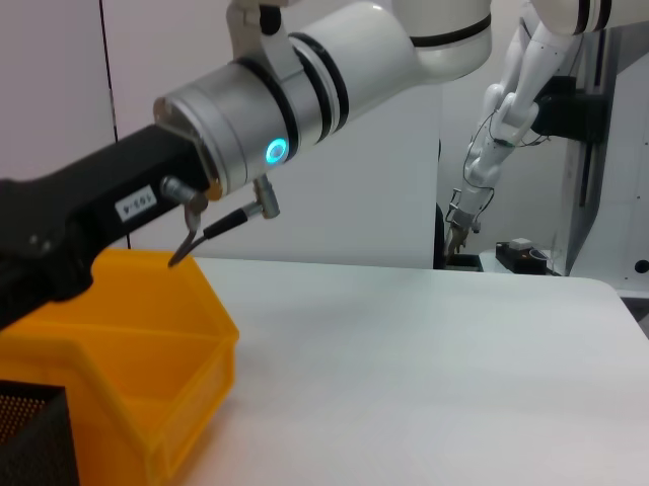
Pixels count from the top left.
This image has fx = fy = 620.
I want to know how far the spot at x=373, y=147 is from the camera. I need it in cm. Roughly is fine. 74 cm
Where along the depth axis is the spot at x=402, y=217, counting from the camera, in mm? 764 mm
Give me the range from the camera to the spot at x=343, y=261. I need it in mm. 791 mm
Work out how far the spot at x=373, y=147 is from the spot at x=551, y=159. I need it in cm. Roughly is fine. 177 cm
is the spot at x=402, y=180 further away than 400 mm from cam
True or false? True
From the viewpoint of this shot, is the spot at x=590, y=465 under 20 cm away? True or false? False
